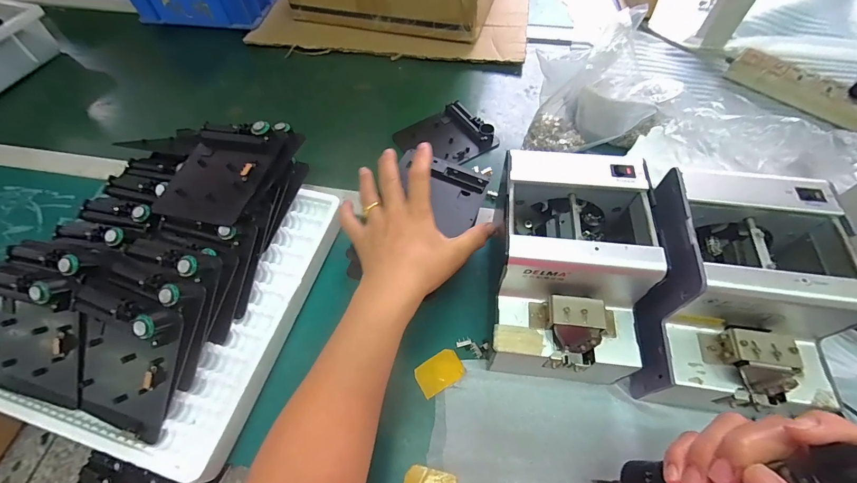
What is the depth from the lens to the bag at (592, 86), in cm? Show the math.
Opposite edges: (541, 86), (683, 86)
True span across the line of sight ≈ 19.6 cm
Span in the image = 683 - 541 = 142 px
Focal length ≈ 370 px
Distance from the camera = focal length · true span / span in the image = 370 · 19.6 / 142 = 51.1 cm
